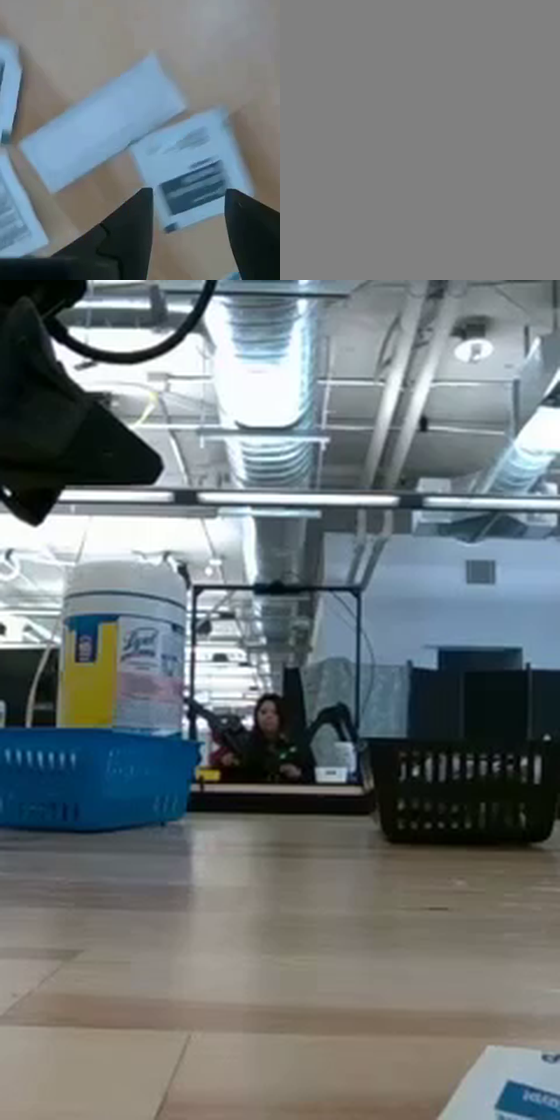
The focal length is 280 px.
- If I want the fingers aimed exactly at the plain narrow strip packet located at (103, 123), how do I shift them without going forward?
- 3.9 centimeters to the left, 2.0 centimeters up
- Robot, how far forward along the approach axis is the plain narrow strip packet located at (103, 123) from your fingertips?
- 3.7 centimeters
